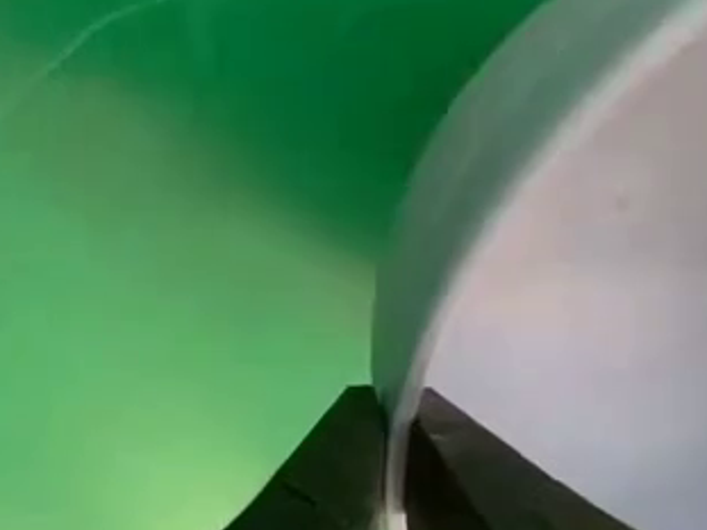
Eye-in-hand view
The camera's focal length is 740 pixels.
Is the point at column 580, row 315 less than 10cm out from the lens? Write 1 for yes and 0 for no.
0

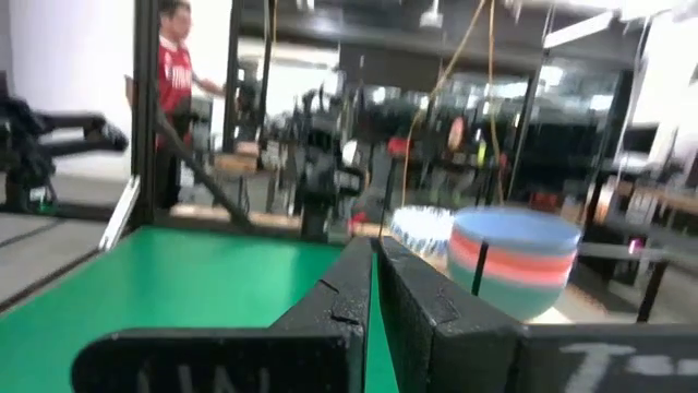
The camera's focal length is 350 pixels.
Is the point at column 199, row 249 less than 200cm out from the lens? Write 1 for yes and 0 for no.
1

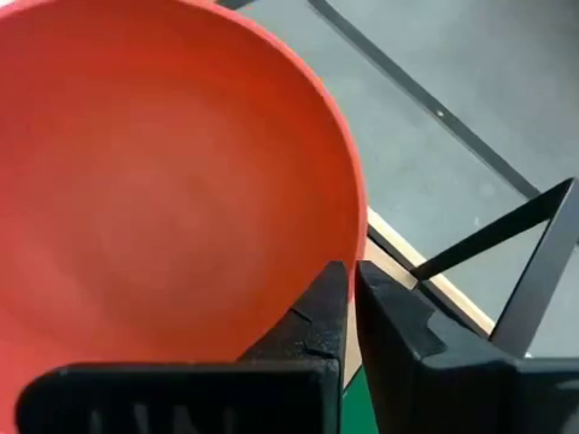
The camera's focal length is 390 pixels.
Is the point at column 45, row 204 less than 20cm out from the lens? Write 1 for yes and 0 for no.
1

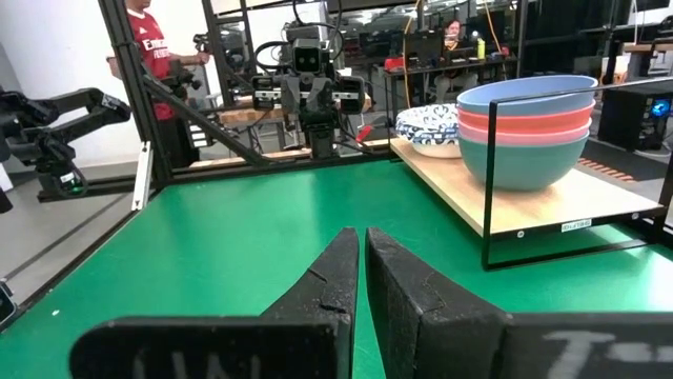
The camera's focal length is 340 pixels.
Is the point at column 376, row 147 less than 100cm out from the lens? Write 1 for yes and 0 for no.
1

